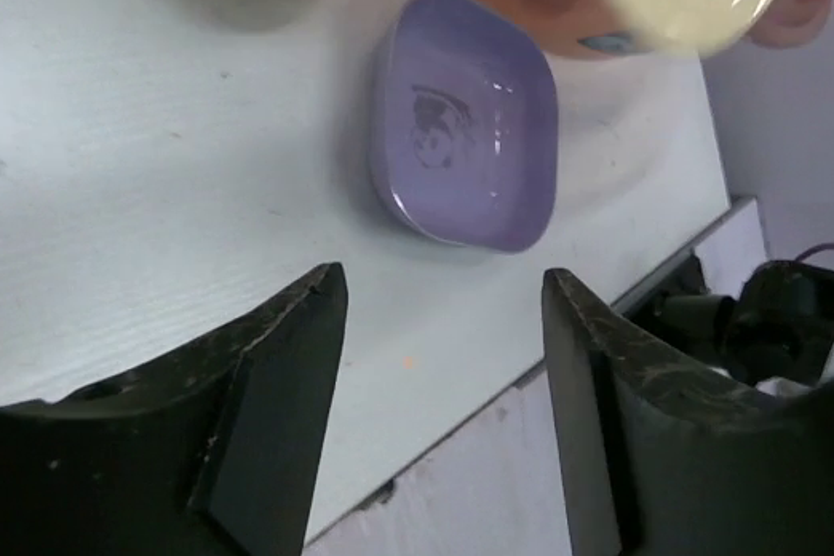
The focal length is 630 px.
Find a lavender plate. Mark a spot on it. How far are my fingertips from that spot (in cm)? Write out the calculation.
Where the fingertips would meet: at (441, 279), depth ≈ 14.9 cm
Lavender plate: at (464, 154), depth ≈ 39.3 cm
Forward = object depth - fingertip depth = 39.3 - 14.9 = 24.4 cm
Right of the fingertips ≈ 0.5 cm
Down from the fingertips ≈ -5.1 cm
Straight-line distance = √(forward² + right² + down²) = √(24.4² + 0.5² + (-5.1)²) = 24.9 cm
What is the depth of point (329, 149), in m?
0.326
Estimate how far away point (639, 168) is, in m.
0.564
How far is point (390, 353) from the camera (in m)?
0.344
